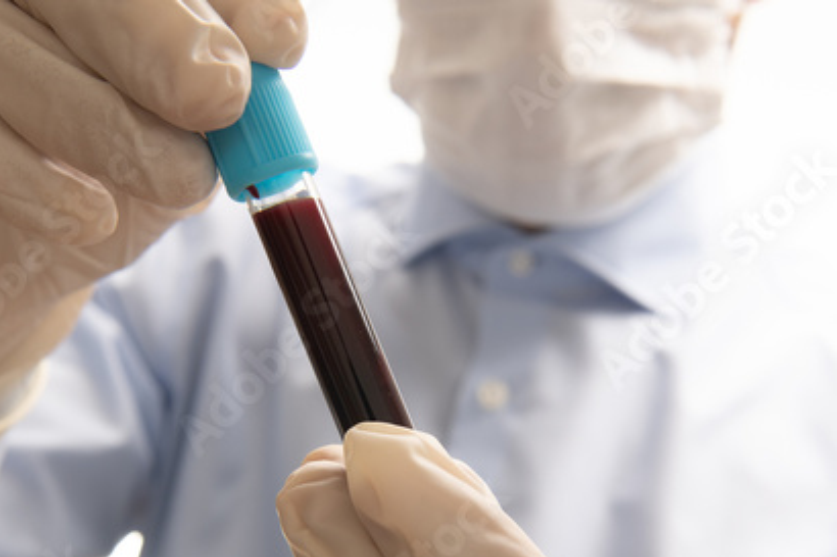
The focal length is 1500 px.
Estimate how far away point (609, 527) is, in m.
0.40
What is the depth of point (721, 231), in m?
0.43
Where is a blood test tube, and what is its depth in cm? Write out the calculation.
Pixel: (305, 251)
Opposite edges: (256, 64), (370, 419)
Size in the image = √((370 − 256)² + (419 − 64)²) = 373 px
True size ≈ 7.2 cm
Distance = focal length × true size / size in the image = 1500 × 7.2 / 373 = 29.0 cm
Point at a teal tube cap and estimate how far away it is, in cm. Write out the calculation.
Pixel: (264, 141)
Opposite edges: (243, 200), (276, 70)
Size in the image = √((276 − 243)² + (200 − 70)²) = 134 px
True size ≈ 2.5 cm
Distance = focal length × true size / size in the image = 1500 × 2.5 / 134 = 28.0 cm
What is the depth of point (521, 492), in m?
0.40
